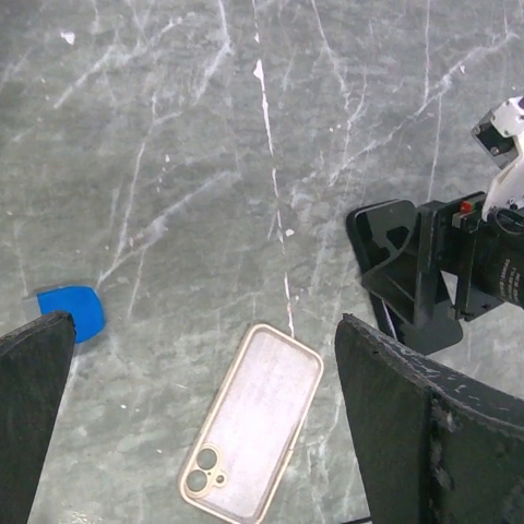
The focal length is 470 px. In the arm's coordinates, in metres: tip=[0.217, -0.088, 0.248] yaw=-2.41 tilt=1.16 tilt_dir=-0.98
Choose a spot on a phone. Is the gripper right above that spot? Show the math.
Phone: at (250, 431)
Going straight down, the gripper lands at: (119, 357)
Offset right in the image ~ 0.110 m
Offset up in the image ~ -0.057 m
Image right, in the arm's axes = (cos(yaw), sin(yaw)) = (cos(-2.41), sin(-2.41)) = (-0.744, -0.668)
Image up, in the arm's axes = (-sin(yaw), cos(yaw)) = (0.668, -0.744)
Move = offset right * image right + offset up * image up = 0.110 * (-0.744, -0.668) + (-0.057) * (0.668, -0.744) = (-0.120, -0.031) m
Target = tip + move = (0.217, -0.088) + (-0.120, -0.031) = (0.097, -0.119) m
Distance to move = sqrt((-0.120)**2 + (-0.031)**2) = 0.124 m
Lined up (within 0.02 m)? 0.124 >= 0.02, so no
